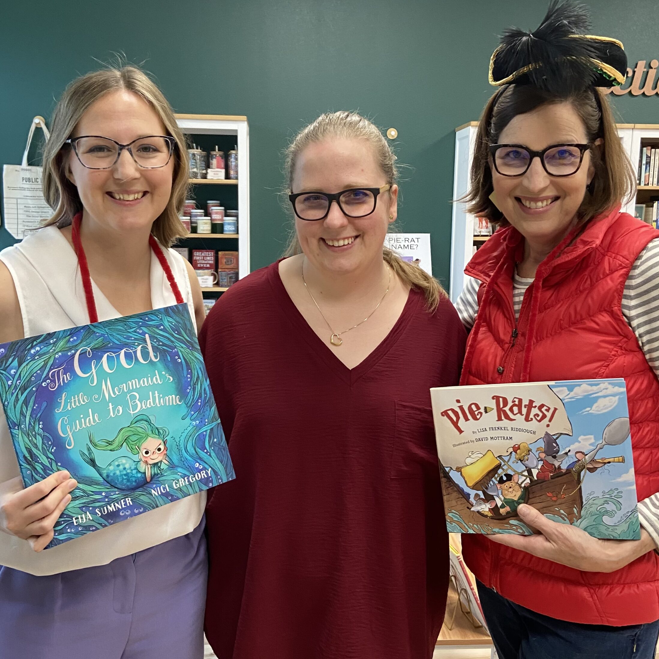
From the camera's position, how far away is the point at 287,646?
1.26 metres

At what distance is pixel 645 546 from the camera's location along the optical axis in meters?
1.00

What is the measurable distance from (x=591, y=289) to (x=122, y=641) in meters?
1.14

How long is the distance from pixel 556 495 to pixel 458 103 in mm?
4183

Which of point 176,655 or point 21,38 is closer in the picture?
point 176,655

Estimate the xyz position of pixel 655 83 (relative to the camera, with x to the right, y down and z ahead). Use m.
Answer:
(2.67, -2.02, 4.64)

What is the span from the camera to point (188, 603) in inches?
48.7

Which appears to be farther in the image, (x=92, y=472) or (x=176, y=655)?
(x=176, y=655)

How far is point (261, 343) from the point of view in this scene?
4.08 ft

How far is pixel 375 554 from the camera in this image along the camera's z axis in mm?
1204

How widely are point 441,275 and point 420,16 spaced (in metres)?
2.03

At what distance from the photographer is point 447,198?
15.5 feet

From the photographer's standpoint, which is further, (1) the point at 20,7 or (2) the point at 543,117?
(1) the point at 20,7

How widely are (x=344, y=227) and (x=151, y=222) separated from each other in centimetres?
40

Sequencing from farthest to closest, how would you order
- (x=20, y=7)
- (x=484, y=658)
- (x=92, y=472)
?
(x=20, y=7)
(x=484, y=658)
(x=92, y=472)

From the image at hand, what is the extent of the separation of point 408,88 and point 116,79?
12.6 ft

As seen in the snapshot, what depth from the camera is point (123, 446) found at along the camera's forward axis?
1023 mm

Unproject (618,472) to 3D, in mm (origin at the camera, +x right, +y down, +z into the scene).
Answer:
(499, 247, 978)

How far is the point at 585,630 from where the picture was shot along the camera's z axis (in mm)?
1054

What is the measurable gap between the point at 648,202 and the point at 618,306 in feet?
13.8

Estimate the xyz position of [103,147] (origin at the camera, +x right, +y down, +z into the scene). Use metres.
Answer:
(-0.44, -0.36, 1.14)

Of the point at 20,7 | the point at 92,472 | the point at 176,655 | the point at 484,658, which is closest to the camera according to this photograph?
the point at 92,472

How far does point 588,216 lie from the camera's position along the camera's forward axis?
3.65ft
